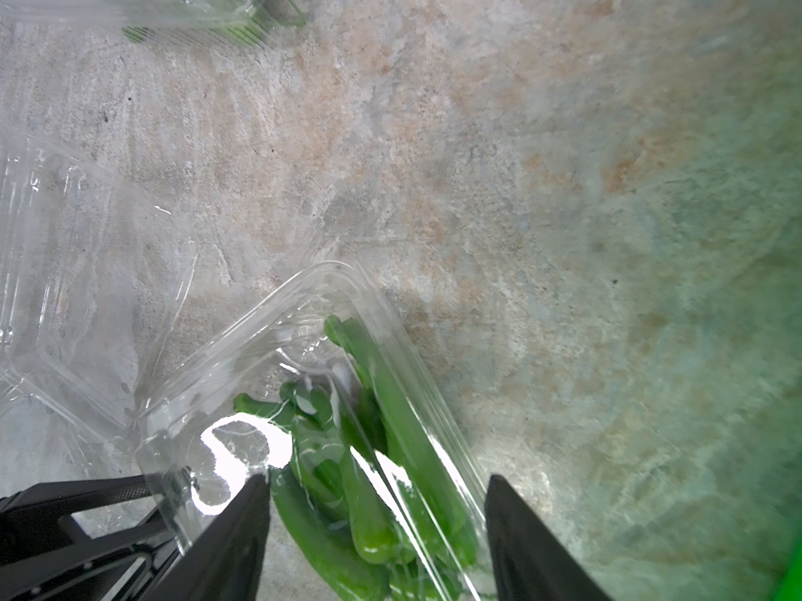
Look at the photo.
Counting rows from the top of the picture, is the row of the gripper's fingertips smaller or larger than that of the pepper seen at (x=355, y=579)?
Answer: smaller
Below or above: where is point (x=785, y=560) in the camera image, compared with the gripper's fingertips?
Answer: below
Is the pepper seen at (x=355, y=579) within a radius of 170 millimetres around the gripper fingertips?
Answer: yes
